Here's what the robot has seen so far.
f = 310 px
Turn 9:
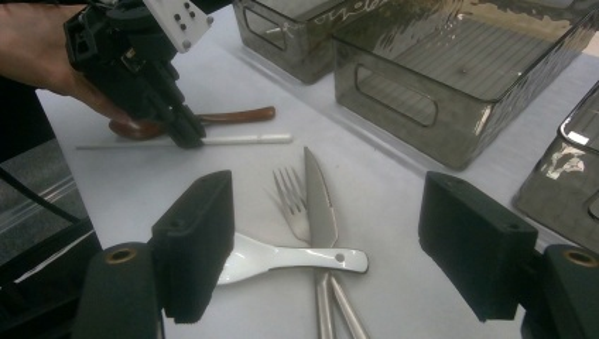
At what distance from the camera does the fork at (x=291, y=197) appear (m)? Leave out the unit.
0.266
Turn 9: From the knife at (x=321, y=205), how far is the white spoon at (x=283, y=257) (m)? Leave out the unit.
0.052
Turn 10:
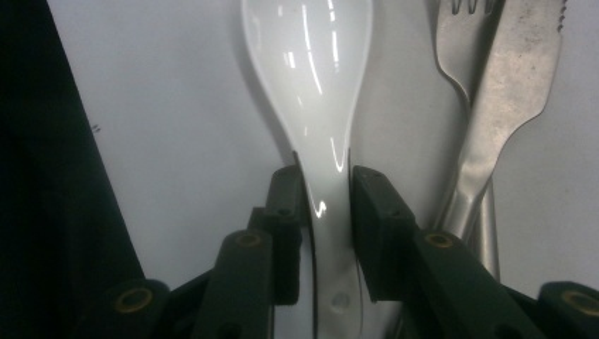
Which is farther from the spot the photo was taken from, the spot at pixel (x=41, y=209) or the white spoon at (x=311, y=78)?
spot at pixel (x=41, y=209)
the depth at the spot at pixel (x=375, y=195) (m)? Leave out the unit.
0.078
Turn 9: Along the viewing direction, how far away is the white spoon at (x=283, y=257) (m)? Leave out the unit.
0.215
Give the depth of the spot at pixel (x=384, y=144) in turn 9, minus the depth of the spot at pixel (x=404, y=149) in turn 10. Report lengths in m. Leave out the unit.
0.179
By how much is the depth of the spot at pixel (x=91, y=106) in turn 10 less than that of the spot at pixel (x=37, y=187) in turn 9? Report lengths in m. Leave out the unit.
1.128
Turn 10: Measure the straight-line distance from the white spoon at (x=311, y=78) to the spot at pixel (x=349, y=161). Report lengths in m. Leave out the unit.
0.027
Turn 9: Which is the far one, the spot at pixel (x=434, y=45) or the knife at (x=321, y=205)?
spot at pixel (x=434, y=45)
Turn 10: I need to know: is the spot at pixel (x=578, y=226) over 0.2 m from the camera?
nope
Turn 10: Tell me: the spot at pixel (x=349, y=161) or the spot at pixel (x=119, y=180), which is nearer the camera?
spot at pixel (x=349, y=161)
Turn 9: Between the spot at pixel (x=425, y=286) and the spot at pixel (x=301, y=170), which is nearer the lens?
spot at pixel (x=425, y=286)
